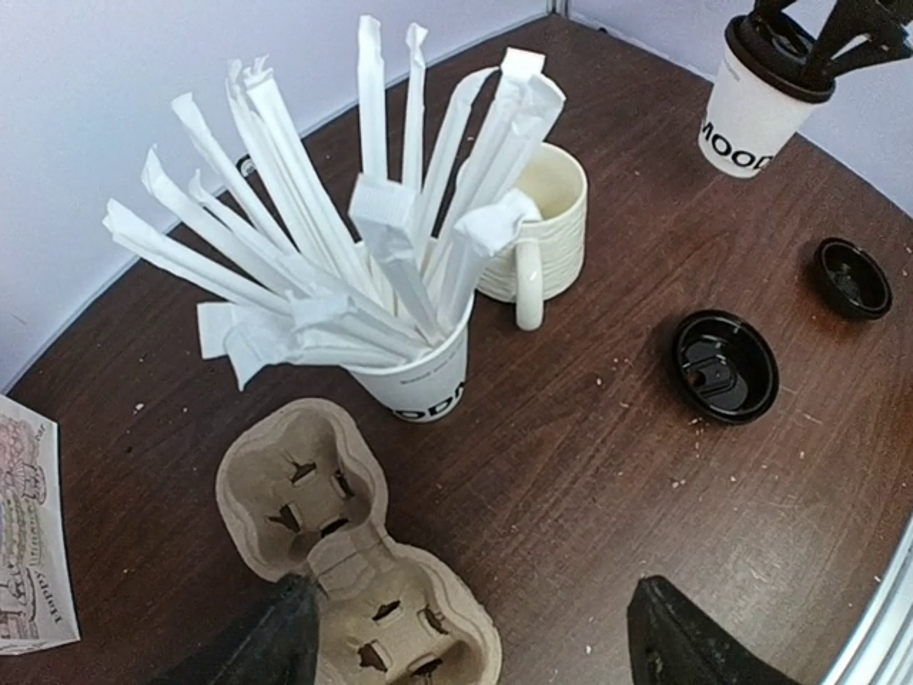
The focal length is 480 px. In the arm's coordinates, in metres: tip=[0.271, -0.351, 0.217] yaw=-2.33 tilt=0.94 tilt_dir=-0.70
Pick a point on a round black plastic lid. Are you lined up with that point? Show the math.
Round black plastic lid: at (772, 54)
Going straight down, the gripper lands at: (500, 604)
Offset right in the picture ≈ 0.193 m
Offset up in the picture ≈ 0.281 m
Picture right, in the arm's axes = (cos(yaw), sin(yaw)) = (cos(-2.33), sin(-2.33)) = (-0.688, -0.725)
Picture up, in the arm's axes = (-sin(yaw), cos(yaw)) = (0.725, -0.688)
Move = offset right · picture right + offset up · picture up = 0.193 · (-0.688, -0.725) + 0.281 · (0.725, -0.688) = (0.071, -0.333) m
New position = tip + move = (0.271, -0.351) + (0.071, -0.333) = (0.342, -0.684) m
Distance to move = √(0.071² + (-0.333)²) = 0.340 m
Lined up (within 0.02 m)? 0.340 ≥ 0.02, so no
